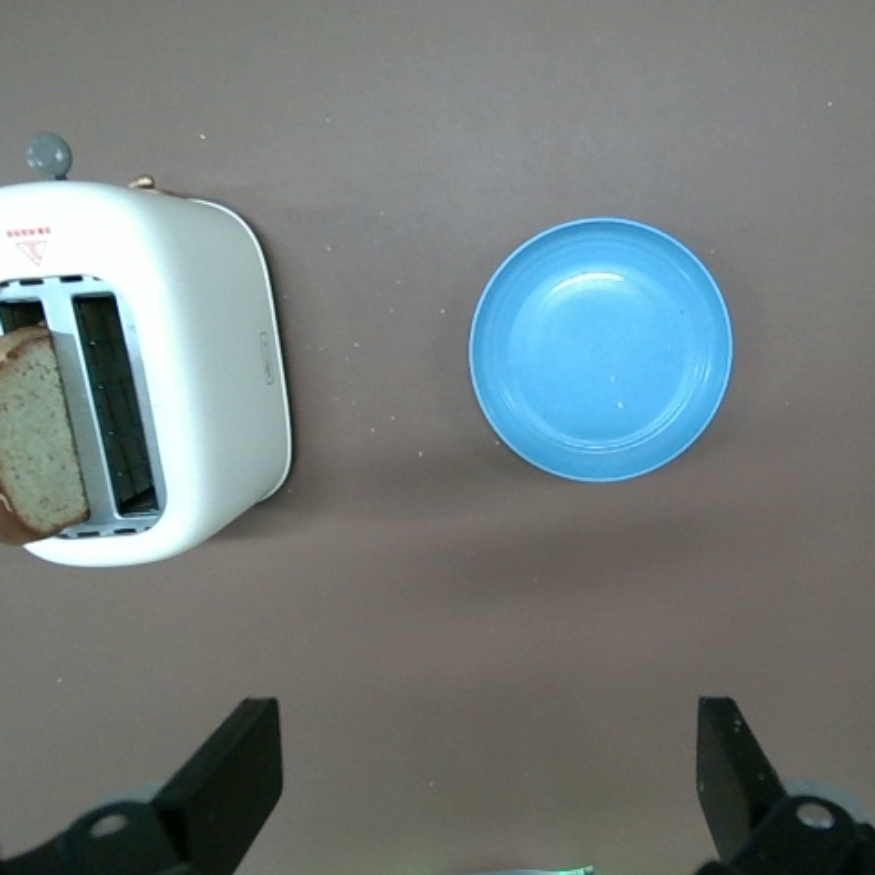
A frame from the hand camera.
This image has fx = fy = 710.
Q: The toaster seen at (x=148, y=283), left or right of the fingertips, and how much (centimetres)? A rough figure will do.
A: Just about 20 cm to the left.
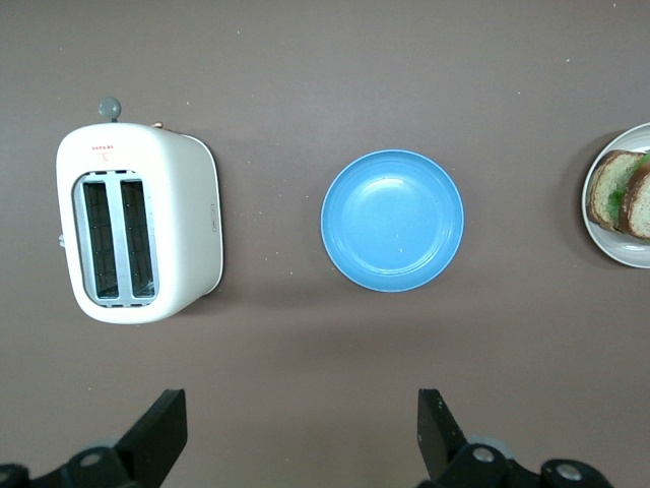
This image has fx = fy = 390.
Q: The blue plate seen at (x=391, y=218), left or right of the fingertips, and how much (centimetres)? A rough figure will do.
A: Just about 10 cm to the right.
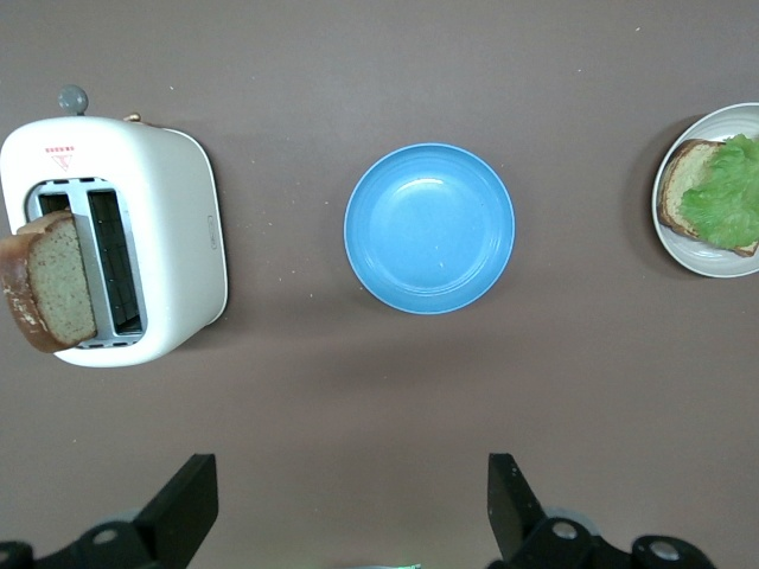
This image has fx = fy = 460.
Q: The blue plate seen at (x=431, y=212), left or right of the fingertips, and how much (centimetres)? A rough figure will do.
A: Just about 7 cm to the right.
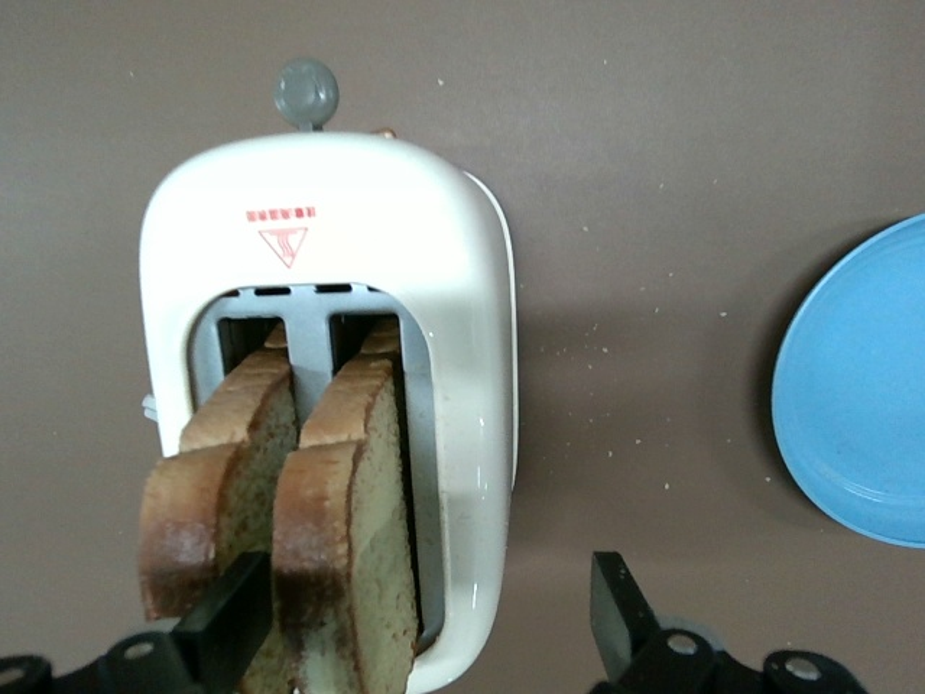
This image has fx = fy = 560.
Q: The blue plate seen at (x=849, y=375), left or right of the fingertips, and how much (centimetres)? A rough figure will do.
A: Just about 23 cm to the right.
